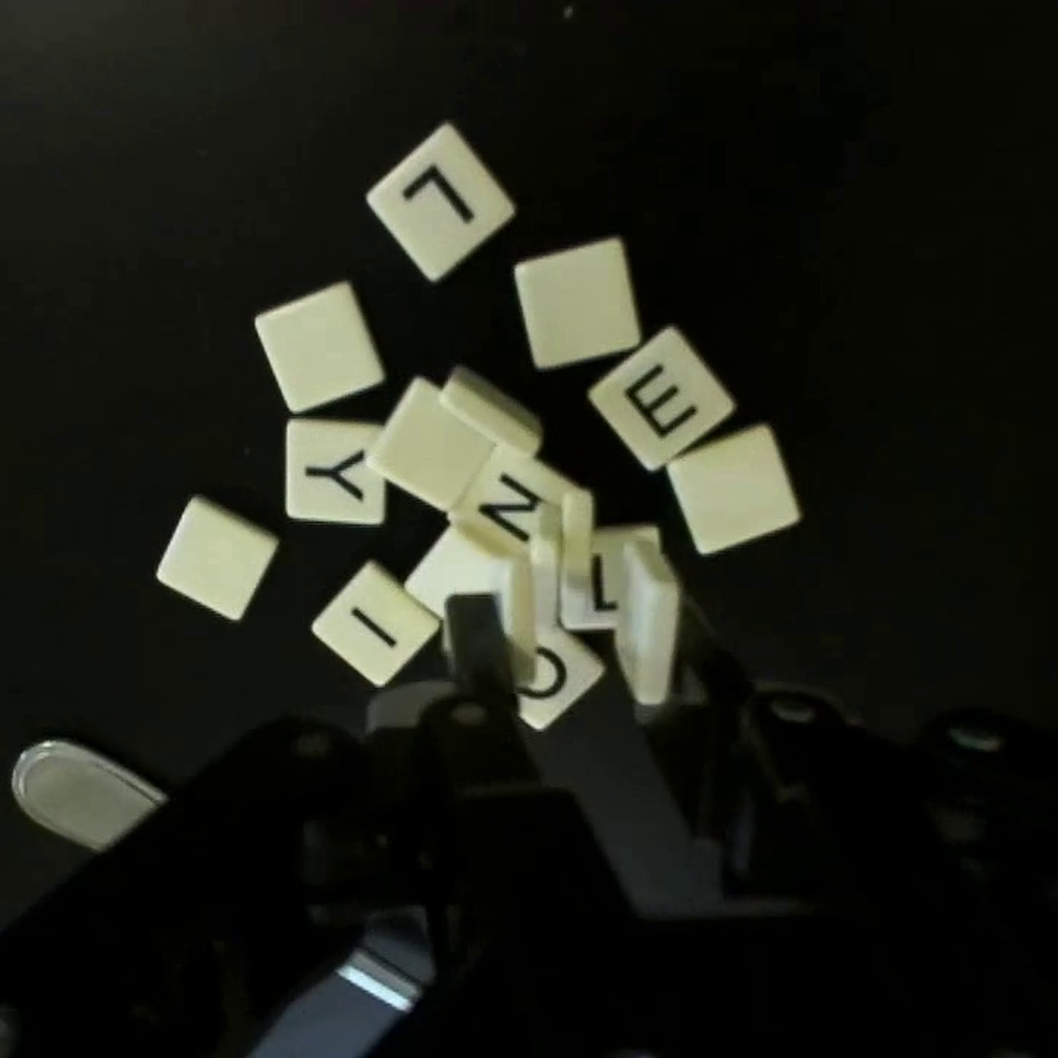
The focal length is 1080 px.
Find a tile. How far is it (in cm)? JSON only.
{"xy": [441, 203], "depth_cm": 18.4}
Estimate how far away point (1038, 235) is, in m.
0.175
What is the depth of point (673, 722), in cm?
15.9
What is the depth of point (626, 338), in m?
0.186
